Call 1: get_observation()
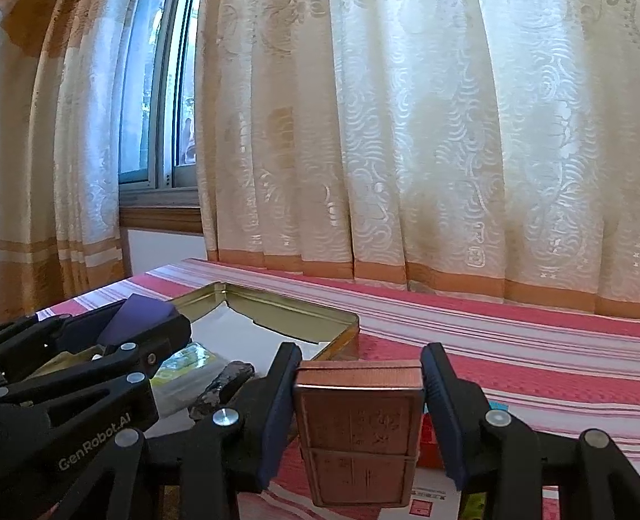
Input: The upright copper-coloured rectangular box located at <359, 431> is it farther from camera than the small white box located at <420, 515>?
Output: No
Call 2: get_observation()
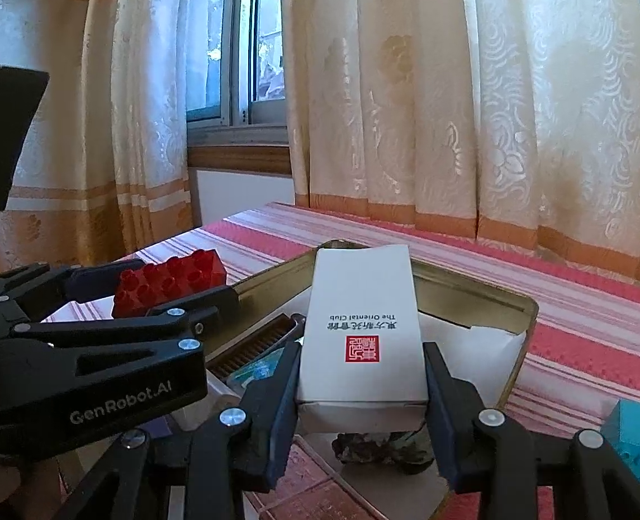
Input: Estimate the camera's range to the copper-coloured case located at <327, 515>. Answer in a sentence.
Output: From the lens, the copper-coloured case located at <327, 515> is about 0.118 meters away.
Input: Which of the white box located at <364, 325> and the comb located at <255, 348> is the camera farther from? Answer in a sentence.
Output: Seen from the camera, of the white box located at <364, 325> and the comb located at <255, 348> the further one is the comb.
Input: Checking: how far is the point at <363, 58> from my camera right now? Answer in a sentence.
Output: Relative to the camera, the point at <363, 58> sits at a depth of 0.434 meters.
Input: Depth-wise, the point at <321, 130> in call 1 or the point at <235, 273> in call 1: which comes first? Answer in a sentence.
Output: Out of the point at <321, 130> in call 1 and the point at <235, 273> in call 1, closest to the camera is the point at <321, 130> in call 1.
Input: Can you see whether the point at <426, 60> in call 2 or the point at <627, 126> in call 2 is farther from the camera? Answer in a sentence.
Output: Seen from the camera, of the point at <426, 60> in call 2 and the point at <627, 126> in call 2 the further one is the point at <426, 60> in call 2.
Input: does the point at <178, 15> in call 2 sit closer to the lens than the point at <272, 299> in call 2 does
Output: No
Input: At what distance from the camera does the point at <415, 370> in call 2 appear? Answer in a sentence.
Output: The point at <415, 370> in call 2 has a depth from the camera of 0.100 meters.
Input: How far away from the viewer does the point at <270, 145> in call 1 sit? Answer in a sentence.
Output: The distance between the lens and the point at <270, 145> in call 1 is 0.569 meters.
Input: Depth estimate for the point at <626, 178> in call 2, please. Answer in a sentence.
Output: The depth at the point at <626, 178> in call 2 is 0.278 meters.
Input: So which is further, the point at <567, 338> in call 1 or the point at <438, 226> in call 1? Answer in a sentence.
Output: Ranking the point at <567, 338> in call 1 and the point at <438, 226> in call 1 by depth, the farther comes out as the point at <438, 226> in call 1.
